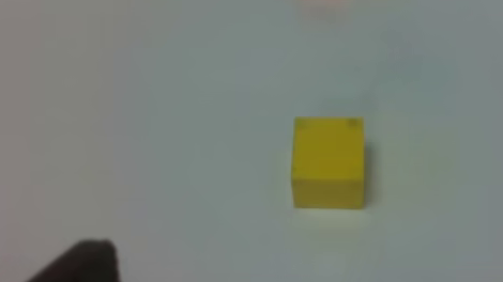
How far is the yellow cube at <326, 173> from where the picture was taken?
0.350 metres
